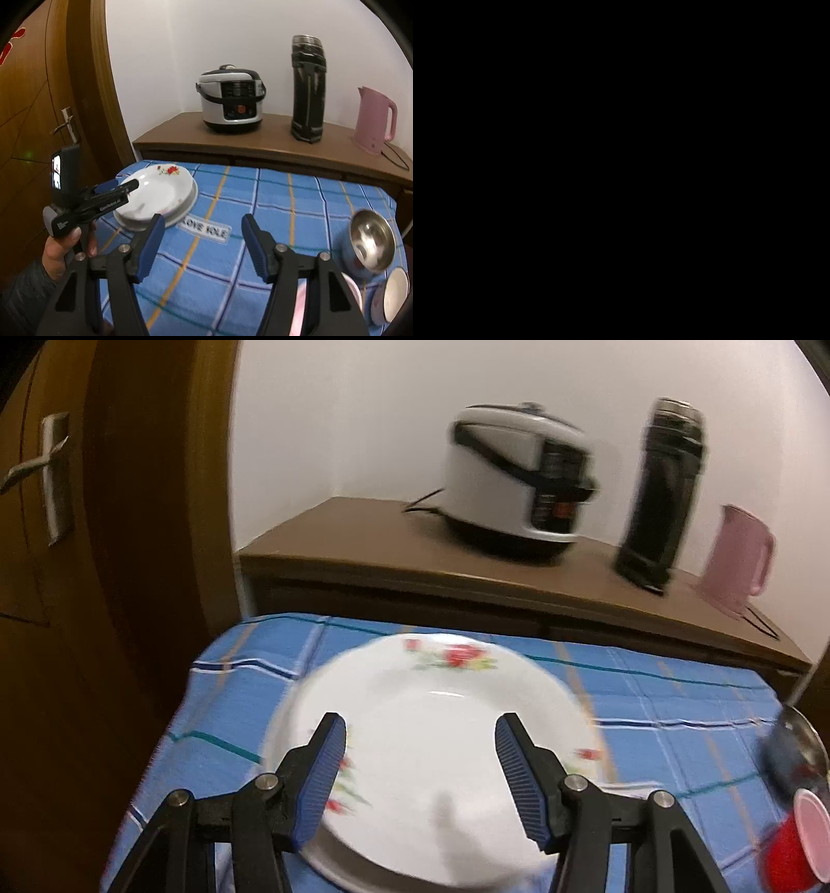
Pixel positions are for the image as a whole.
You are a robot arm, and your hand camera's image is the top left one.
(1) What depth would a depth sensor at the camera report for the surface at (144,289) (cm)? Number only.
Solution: 17.8
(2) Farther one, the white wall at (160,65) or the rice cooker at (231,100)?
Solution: white wall
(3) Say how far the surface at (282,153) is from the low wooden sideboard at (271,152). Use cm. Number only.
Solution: 3.1
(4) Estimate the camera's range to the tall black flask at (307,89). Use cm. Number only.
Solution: 29.7
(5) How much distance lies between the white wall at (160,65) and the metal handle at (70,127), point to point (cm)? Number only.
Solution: 48.6
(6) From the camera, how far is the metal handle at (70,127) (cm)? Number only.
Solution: 44.4
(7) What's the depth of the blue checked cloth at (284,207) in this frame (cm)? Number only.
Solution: 27.5
